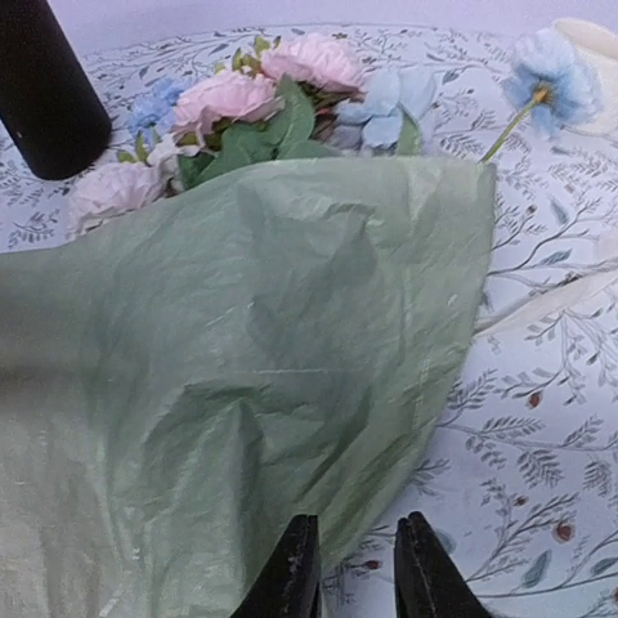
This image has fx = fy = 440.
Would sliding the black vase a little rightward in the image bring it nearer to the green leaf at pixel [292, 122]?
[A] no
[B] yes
[B] yes
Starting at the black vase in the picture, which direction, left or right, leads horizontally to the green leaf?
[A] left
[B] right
[B] right
